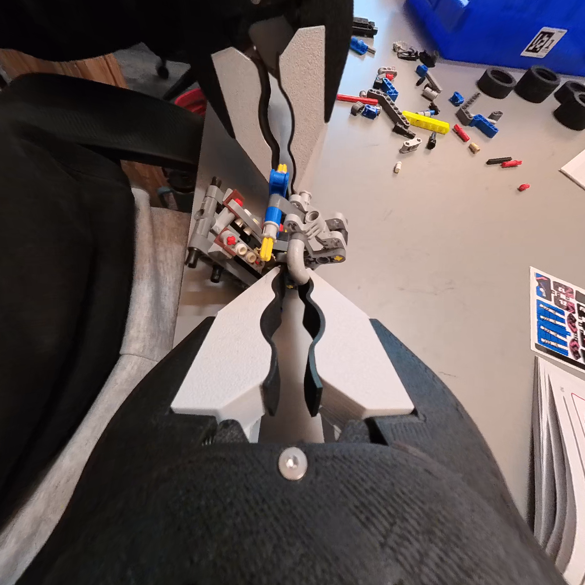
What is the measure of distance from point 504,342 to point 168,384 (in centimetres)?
22.2

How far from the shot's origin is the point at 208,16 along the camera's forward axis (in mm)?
126

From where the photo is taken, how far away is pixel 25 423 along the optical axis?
4.73 inches

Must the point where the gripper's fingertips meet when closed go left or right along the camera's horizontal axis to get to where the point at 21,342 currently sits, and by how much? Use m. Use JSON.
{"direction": "left", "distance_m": 0.129}

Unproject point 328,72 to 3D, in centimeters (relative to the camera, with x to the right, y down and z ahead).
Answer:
(2.0, -12.0, 13.4)

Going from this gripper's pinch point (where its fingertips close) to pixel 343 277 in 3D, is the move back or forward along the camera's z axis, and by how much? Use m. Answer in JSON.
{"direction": "forward", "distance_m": 0.031}

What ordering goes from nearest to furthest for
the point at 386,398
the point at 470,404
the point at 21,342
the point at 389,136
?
1. the point at 386,398
2. the point at 21,342
3. the point at 470,404
4. the point at 389,136

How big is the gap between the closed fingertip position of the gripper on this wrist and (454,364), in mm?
130

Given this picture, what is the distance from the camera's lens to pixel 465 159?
0.262 m

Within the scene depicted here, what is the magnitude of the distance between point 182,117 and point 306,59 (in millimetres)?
208

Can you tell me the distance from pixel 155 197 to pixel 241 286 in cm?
76.7

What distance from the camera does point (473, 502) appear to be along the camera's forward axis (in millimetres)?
45

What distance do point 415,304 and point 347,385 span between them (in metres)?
0.139

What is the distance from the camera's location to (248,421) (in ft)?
0.240

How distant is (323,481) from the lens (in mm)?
47

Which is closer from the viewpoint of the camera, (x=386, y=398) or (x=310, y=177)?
(x=386, y=398)

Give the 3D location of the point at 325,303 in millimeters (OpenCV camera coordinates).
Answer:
(14, 4, 102)

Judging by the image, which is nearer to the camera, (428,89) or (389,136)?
(389,136)

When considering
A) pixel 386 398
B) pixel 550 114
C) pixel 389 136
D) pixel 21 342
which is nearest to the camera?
pixel 386 398

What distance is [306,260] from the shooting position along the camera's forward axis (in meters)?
0.136

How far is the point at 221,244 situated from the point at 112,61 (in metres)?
0.848

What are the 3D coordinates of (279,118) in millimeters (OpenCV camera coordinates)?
(-13, -172, 243)

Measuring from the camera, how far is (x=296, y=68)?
0.442 feet

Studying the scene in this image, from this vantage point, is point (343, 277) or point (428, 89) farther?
point (428, 89)

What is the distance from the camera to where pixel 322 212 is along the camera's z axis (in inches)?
8.10

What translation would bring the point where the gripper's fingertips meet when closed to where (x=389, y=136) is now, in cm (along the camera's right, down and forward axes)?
(10.2, -15.1, 10.7)

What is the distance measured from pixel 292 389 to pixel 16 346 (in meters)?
0.138
